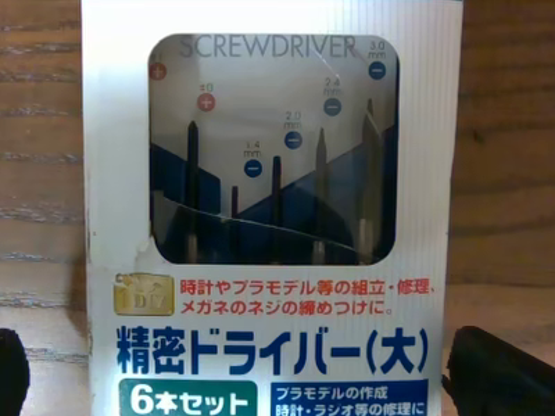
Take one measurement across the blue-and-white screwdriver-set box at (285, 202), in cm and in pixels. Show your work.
Actual span ≈ 7.2 cm
Edge pixels: (86, 202), (448, 202)
Span in the image = 448 − 86 = 362 px
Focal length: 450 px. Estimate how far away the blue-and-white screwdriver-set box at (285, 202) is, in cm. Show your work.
Depth = focal length × actual span / span in the image = 450 × 7.2 / 362 = 9.0 cm
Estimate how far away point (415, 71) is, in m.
0.088
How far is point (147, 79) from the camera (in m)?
0.088
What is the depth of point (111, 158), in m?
0.088
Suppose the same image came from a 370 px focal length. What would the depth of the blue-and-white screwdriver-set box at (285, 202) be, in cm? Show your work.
Depth = focal length × actual span / span in the image = 370 × 7.2 / 362 = 7.4 cm
